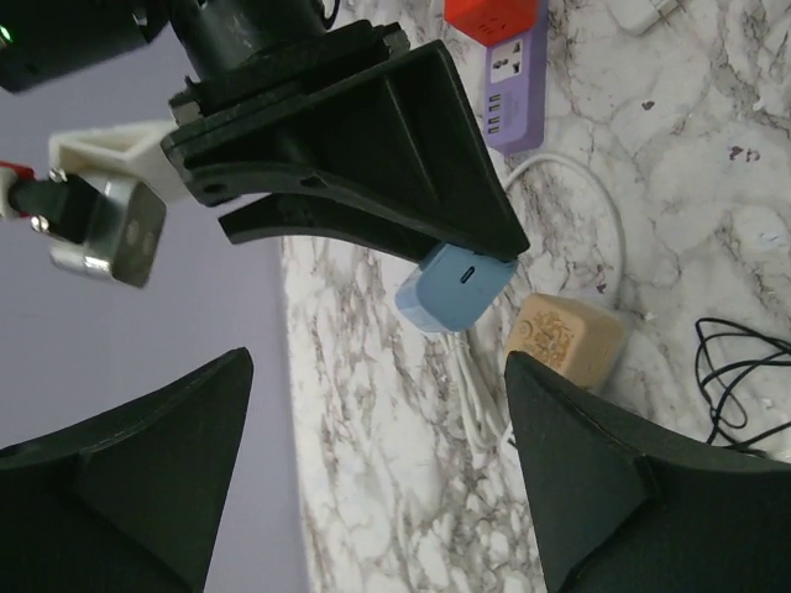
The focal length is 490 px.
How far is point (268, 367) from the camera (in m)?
0.747
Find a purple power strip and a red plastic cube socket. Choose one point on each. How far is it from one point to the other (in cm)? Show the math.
Purple power strip: at (514, 99), depth ≈ 44.8 cm
Red plastic cube socket: at (490, 21), depth ≈ 42.9 cm
Offset in the image plane ≈ 6.8 cm
Depth offset = 44.8 − 42.9 = 1.9 cm
Distance = √(offset in the image plane² + depth offset²) = √(6.8² + 1.9²) = 7.1 cm
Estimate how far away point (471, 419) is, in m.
0.449
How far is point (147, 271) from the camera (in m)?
0.204
